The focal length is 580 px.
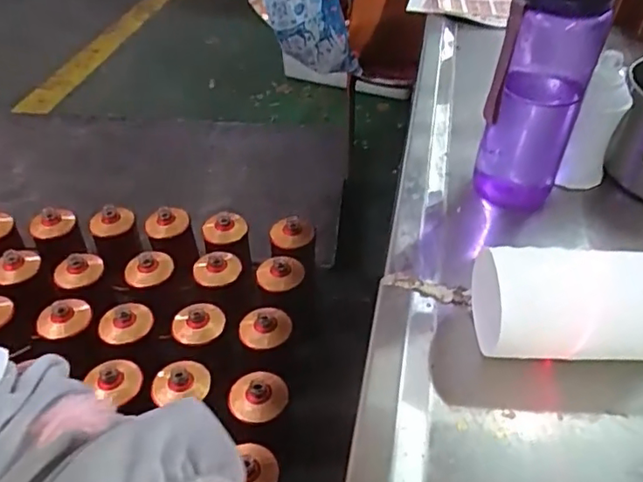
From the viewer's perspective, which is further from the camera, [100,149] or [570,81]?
[100,149]

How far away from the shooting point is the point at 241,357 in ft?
3.522

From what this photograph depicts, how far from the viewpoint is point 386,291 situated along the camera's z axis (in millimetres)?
433

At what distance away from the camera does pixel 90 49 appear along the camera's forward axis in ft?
7.117

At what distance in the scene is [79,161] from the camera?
159.9 cm

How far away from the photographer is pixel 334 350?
1107 millimetres

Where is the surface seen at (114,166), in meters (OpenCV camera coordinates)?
(-0.556, -0.201, 1.549)

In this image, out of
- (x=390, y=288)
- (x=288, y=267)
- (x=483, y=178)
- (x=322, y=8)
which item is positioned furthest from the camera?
(x=322, y=8)

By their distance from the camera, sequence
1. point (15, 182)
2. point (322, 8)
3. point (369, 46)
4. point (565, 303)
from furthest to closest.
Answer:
point (15, 182), point (369, 46), point (322, 8), point (565, 303)

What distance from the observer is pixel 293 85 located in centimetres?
205.8

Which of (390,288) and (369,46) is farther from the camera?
(369,46)

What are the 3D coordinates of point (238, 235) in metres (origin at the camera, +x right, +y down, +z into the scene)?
(-0.165, -0.011, 1.150)

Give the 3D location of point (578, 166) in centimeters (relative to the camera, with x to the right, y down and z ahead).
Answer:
(23.3, -6.8, 52.1)

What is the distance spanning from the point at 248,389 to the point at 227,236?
0.373 m

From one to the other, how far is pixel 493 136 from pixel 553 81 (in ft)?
0.219

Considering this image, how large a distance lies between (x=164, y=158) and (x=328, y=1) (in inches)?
24.88

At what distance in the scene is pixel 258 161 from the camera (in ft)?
5.144

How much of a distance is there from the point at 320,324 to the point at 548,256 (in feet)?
2.574

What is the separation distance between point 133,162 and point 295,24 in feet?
2.157

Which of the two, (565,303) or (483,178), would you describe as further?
(483,178)

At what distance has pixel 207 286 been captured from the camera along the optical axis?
1.041 m

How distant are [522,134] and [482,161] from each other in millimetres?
59

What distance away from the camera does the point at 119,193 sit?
151.1 cm
